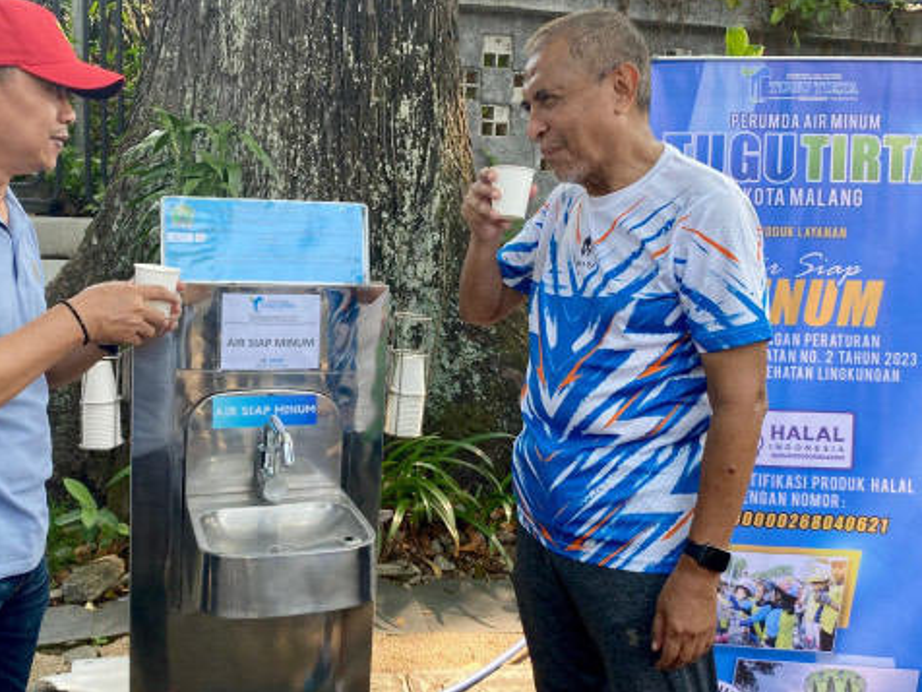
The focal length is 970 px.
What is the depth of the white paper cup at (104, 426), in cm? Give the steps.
Edges: (101, 402), (101, 451)
Physical size: about 11.3 cm
Size in the image = 451 - 402 = 49 px
Distance = focal length * physical size / size in the image = 970 * 11.3 / 49 = 223.7 cm
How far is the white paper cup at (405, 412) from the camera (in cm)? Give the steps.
Edges: (405, 395), (405, 438)
Physical size: about 12.2 cm
Size in the image = 438 - 395 = 43 px
Distance = focal length * physical size / size in the image = 970 * 12.2 / 43 = 275.2 cm
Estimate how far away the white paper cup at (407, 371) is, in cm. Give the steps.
Edges: (406, 349), (406, 396)
Physical size: about 13.4 cm
Size in the image = 396 - 349 = 47 px
Distance = focal length * physical size / size in the image = 970 * 13.4 / 47 = 276.6 cm
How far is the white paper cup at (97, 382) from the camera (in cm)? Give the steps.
Edges: (100, 360), (100, 404)
Physical size: about 10.1 cm
Size in the image = 404 - 360 = 44 px
Distance = focal length * physical size / size in the image = 970 * 10.1 / 44 = 222.7 cm
